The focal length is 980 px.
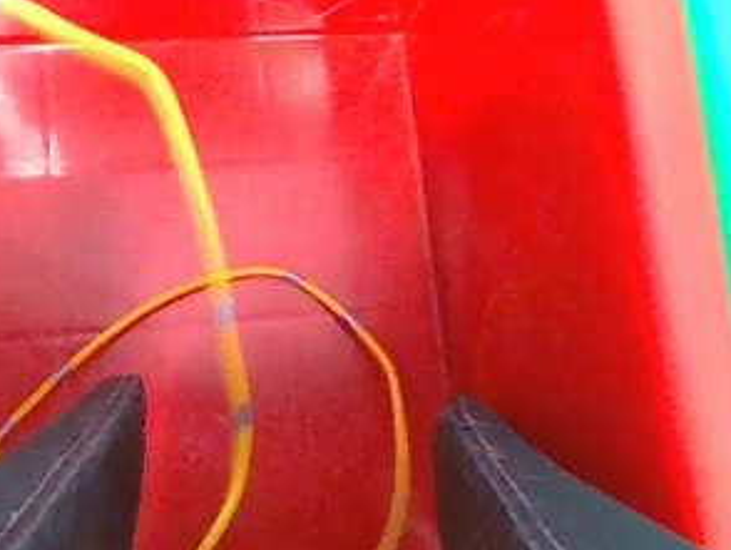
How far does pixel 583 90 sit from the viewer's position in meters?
0.130

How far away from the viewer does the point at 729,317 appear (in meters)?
0.116

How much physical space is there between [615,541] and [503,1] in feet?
0.295

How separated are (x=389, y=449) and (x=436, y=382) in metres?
0.015

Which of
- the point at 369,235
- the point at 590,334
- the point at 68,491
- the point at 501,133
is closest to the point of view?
the point at 68,491

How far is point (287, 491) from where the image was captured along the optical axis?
6.76 inches

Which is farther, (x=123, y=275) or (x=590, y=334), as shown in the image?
(x=123, y=275)

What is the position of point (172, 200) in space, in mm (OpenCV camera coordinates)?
(-35, -14, 176)

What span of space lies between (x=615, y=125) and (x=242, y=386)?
0.082 m

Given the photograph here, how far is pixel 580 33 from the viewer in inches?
5.11

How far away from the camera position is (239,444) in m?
0.171

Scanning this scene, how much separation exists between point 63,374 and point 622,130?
3.98 inches

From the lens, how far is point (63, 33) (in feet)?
0.572

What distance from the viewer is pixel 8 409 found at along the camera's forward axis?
0.163 metres

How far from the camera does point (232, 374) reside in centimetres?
17.3

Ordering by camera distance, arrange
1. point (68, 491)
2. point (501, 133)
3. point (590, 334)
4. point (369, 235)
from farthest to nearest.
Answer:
point (369, 235) > point (501, 133) > point (590, 334) > point (68, 491)

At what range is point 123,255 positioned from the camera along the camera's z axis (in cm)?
17.2

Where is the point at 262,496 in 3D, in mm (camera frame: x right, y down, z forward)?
(-18, 39, 170)

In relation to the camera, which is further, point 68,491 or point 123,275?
point 123,275

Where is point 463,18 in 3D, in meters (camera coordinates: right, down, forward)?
(0.016, -0.043, 0.164)

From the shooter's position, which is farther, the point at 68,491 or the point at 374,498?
the point at 374,498

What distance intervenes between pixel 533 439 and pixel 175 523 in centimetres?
6.3

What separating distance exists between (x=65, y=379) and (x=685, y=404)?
0.338 feet
